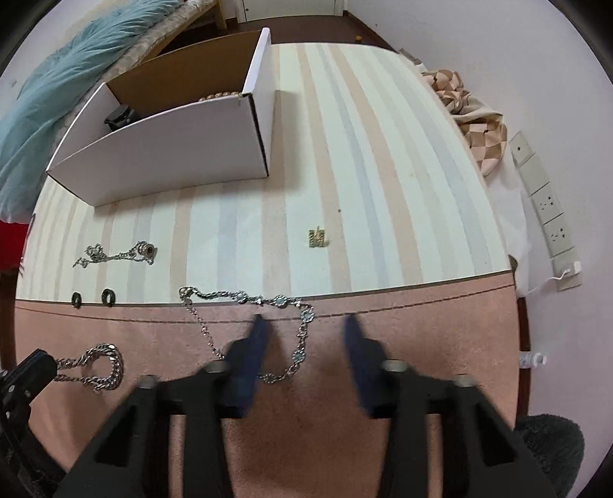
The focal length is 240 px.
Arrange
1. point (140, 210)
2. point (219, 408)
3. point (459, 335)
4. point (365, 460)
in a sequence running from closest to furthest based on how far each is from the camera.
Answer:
point (219, 408) < point (365, 460) < point (459, 335) < point (140, 210)

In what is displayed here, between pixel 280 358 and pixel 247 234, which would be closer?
pixel 280 358

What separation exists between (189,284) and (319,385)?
3.86 inches

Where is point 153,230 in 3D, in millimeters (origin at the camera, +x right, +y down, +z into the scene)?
(-111, -15, 147)

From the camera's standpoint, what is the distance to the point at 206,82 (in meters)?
0.174

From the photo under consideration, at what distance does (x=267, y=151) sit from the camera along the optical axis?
0.146 meters

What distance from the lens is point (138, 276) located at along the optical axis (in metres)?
0.135

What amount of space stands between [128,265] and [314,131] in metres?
0.176

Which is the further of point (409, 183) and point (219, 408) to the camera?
point (409, 183)

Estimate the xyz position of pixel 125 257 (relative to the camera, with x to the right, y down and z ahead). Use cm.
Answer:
(-13.5, 0.4, 14.0)

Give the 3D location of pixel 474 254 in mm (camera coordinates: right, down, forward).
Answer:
(120, 2, 140)

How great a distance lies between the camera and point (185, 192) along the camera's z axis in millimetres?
156

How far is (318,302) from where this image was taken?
131 millimetres

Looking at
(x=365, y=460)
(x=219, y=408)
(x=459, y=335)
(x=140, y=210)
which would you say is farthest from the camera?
(x=140, y=210)

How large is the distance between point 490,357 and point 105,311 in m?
0.281

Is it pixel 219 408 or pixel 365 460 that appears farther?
pixel 365 460

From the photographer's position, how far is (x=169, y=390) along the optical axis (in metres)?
0.062

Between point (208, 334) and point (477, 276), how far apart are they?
18.0 cm

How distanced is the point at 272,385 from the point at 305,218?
0.332ft

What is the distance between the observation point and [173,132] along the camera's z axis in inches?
4.12

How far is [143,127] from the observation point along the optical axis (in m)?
0.095

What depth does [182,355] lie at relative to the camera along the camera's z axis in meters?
0.119

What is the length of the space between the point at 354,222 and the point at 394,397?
107 mm
